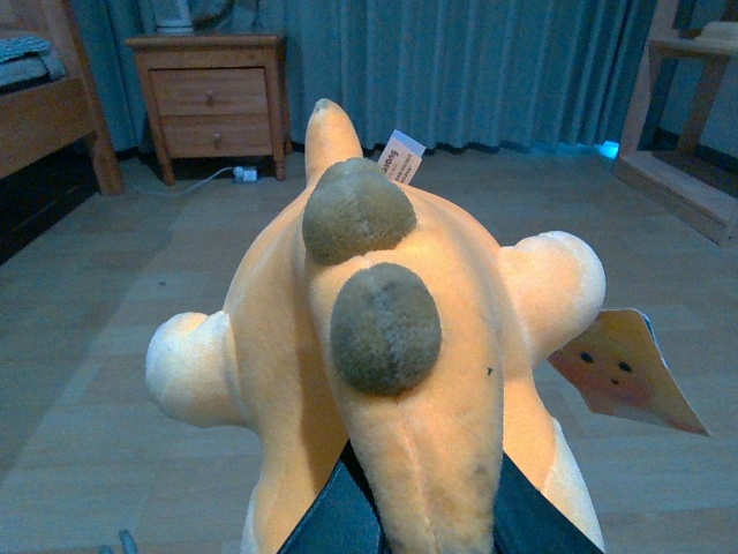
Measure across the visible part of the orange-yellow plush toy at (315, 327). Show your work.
Real size ~ 15.8 cm
Edge pixels: (160, 327), (586, 327)
Size in the image = 586 - 160 = 426 px
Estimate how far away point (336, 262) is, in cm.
7.8
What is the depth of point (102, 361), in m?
0.910
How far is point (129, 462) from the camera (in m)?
0.726
